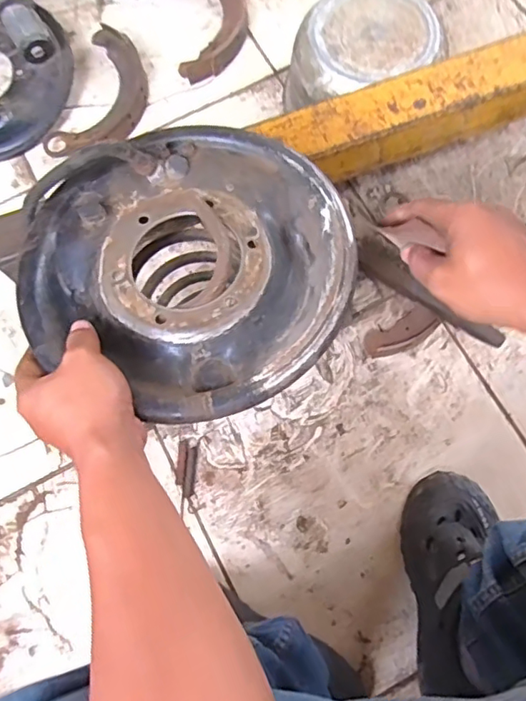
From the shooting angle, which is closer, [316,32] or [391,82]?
[391,82]

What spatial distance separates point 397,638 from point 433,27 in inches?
29.91

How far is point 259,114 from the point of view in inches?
33.44

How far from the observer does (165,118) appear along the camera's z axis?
2.774ft

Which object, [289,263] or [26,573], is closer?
[289,263]

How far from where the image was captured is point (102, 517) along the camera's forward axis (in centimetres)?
32.7

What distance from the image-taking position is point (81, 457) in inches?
14.19

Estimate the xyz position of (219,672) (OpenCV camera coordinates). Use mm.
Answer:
(-21, 151, 263)

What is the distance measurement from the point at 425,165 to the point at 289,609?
0.626 m

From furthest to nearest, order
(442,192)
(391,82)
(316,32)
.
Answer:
(442,192)
(316,32)
(391,82)

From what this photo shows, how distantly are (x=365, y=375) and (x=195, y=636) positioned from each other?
0.507 metres

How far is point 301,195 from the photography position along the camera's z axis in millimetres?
477

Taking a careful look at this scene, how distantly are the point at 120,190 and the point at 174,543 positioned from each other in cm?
31.4

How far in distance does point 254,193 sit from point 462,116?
33.8 cm

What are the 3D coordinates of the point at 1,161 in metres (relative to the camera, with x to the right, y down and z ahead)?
(-0.389, -0.280, 0.836)

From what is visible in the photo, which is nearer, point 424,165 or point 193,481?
point 193,481

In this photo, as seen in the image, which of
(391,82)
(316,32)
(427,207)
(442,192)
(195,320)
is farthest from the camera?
(442,192)

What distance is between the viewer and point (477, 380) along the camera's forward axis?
0.733 meters

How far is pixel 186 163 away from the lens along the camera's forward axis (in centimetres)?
49.7

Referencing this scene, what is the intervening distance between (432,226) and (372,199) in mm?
439

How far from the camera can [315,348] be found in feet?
1.358

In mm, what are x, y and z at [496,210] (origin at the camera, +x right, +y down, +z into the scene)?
(156, -93, 376)

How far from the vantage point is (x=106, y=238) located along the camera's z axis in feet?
1.566
